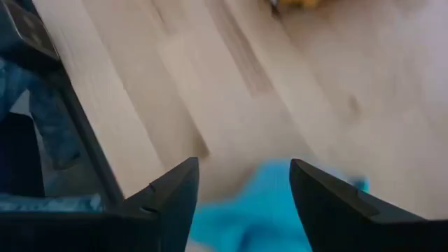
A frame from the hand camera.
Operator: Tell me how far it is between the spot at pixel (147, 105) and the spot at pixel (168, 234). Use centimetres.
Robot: 18.4 centimetres
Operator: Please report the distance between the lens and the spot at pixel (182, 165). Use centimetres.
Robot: 9.4 centimetres
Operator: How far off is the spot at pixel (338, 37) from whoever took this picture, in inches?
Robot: 10.2 inches
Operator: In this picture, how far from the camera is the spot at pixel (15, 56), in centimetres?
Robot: 18.6 centimetres
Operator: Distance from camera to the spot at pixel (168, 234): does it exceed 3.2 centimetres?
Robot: yes
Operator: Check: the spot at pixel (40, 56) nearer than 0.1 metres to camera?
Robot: no
